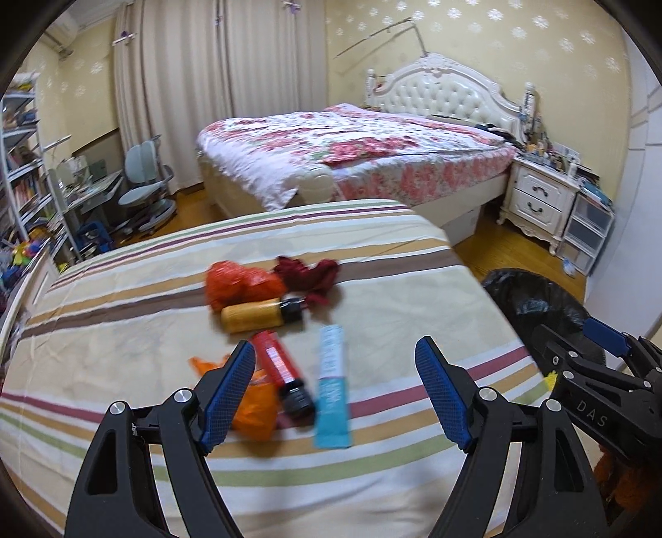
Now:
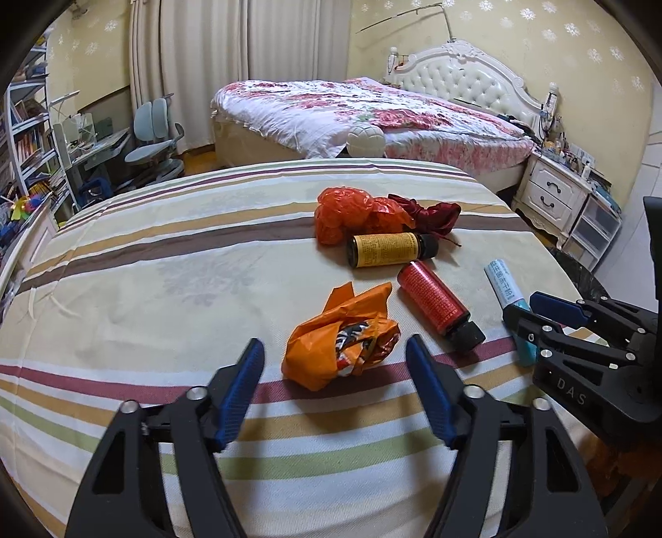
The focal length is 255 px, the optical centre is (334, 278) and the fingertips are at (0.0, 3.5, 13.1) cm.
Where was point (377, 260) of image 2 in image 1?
[243, 326]
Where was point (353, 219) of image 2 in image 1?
[224, 293]
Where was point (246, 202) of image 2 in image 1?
[177, 271]
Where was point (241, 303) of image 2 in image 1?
[153, 360]
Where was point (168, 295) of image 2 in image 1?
[115, 351]
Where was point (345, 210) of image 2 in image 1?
[216, 286]
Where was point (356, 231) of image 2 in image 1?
[230, 302]
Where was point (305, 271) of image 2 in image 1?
[196, 336]
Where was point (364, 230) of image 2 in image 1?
[240, 299]
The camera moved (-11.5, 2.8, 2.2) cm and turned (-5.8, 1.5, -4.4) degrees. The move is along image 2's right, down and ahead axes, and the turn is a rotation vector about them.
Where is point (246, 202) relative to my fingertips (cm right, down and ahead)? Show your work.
Same point in image 1: (177, 271)
Lens distortion: too large to triangulate
Estimated depth ≈ 25.5 cm
Right of the camera ≈ -9.5 cm
Down from the camera ≈ -8.2 cm
From the fingertips = (right, down, depth) - fingertips = (-9.5, -8.2, 25.5) - (0.0, 3.5, 13.1) = (-9.5, -11.7, 12.4) cm
Between the fingers? no
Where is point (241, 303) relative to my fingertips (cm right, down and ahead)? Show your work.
Same point in image 1: (153, 360)
Lens distortion: too large to triangulate
Estimated depth ≈ 16.2 cm
Right of the camera ≈ -6.3 cm
Down from the camera ≈ 1.7 cm
From the fingertips = (right, down, depth) - fingertips = (-6.3, 1.7, 16.2) - (0.0, 3.5, 13.1) = (-6.3, -1.8, 3.1) cm
Between the fingers? no
